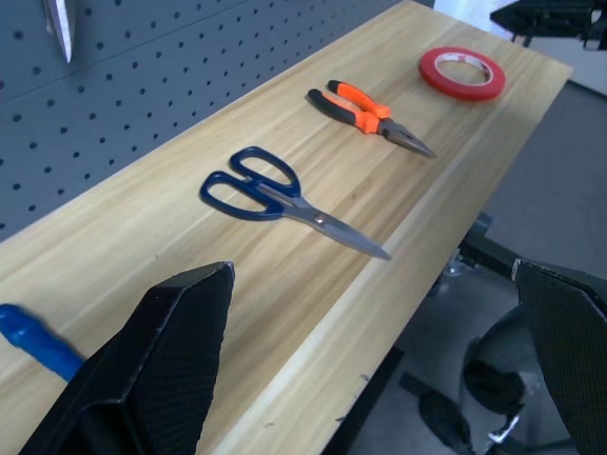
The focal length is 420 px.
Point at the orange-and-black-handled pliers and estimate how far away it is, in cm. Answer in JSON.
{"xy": [371, 116], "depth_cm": 44.0}
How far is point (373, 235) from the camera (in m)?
0.363
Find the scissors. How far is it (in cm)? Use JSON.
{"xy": [281, 199], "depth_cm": 37.7}
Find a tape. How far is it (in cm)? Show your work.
Pixel: (488, 90)
Edge pixels: (420, 59), (503, 87)
Size in pixels = √((503 - 420)² + (87 - 59)²) = 88 px
Actual size ≈ 11.1 cm
Depth = focal length · actual size / size in pixels = 420 · 11.1 / 88 = 53.0 cm
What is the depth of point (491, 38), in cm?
61.4
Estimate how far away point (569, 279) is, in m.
0.083
